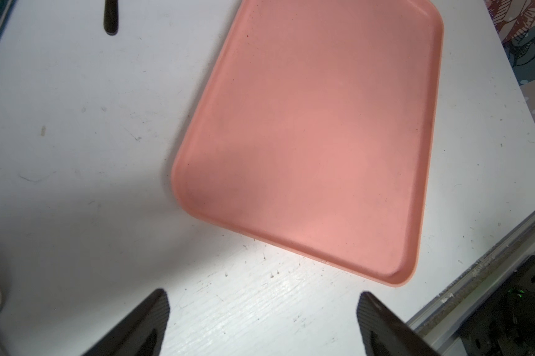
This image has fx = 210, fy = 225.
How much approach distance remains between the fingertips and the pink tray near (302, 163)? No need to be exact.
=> 0.14 meters
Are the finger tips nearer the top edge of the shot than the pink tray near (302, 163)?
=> no
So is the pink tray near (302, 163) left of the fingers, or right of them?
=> right
